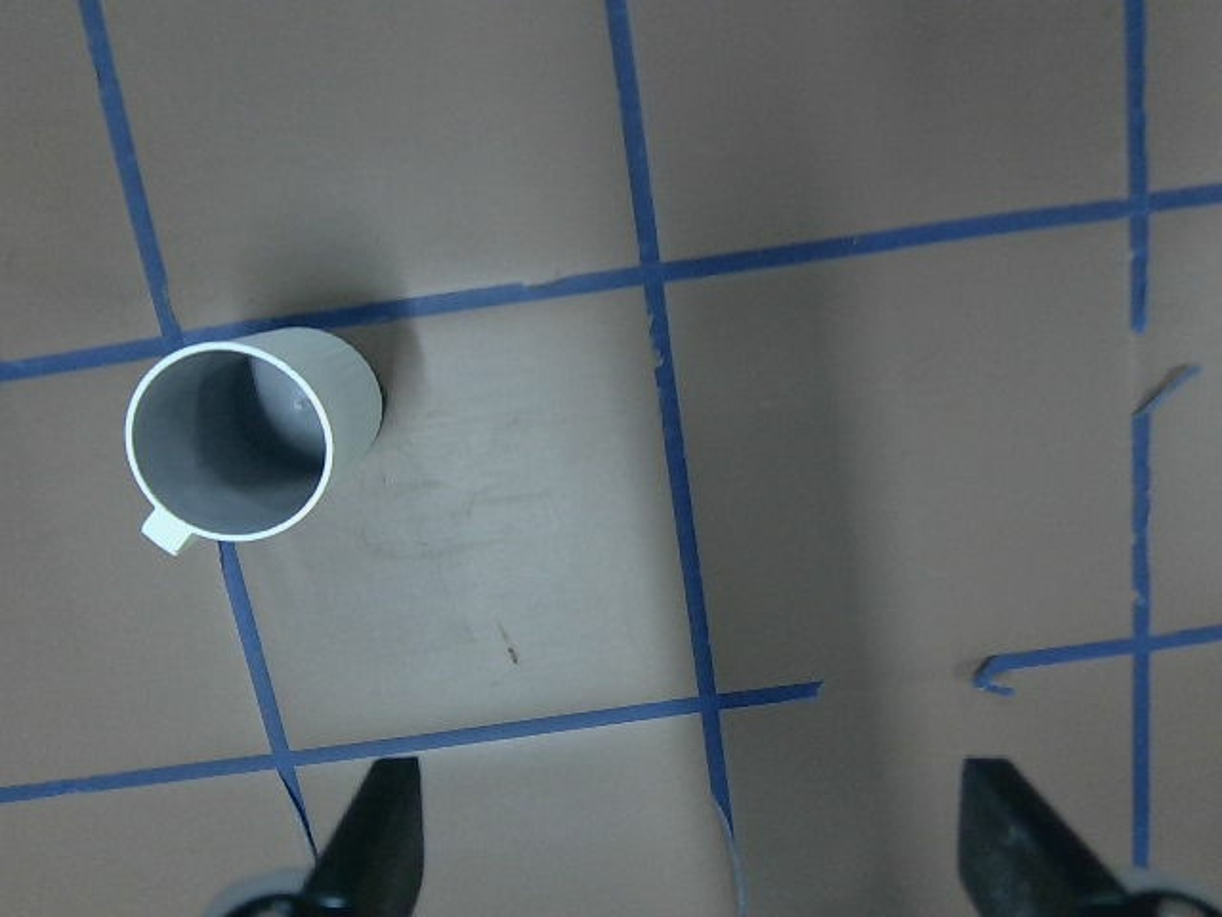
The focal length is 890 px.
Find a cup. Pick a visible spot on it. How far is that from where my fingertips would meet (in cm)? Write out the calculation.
Where the fingertips would meet: pixel (684, 779), depth ≈ 16.0 cm
Cup: pixel (243, 428), depth ≈ 45.1 cm
Ahead = object depth − fingertip depth = 45.1 − 16.0 = 29.1 cm
Right of the fingertips ≈ -20.2 cm
Down from the fingertips ≈ -7.4 cm
Distance = √(ahead² + right² + down²) = √(29.1² + (-20.2)² + (-7.4)²) = 36.2 cm
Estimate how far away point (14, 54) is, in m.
0.410
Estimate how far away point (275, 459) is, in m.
0.456
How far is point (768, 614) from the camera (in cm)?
48.1
